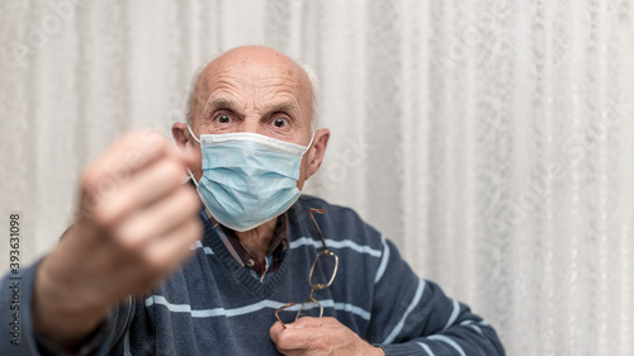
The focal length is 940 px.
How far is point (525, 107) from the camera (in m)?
1.391
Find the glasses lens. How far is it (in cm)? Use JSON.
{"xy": [323, 270], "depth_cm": 124.8}
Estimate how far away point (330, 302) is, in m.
1.218
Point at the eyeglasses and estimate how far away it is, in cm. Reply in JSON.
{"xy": [316, 275], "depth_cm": 123.4}
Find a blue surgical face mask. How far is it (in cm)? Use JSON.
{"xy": [247, 178], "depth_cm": 110.1}
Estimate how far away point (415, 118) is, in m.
1.467
